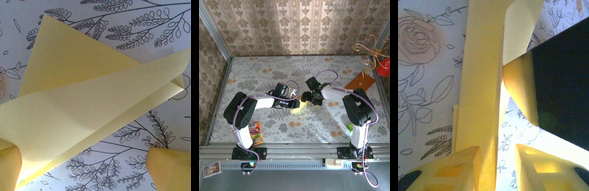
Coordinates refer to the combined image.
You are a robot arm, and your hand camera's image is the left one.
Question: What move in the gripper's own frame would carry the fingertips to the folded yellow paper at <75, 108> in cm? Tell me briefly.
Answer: Approximately 1cm to the left, 3cm up and 1cm forward.

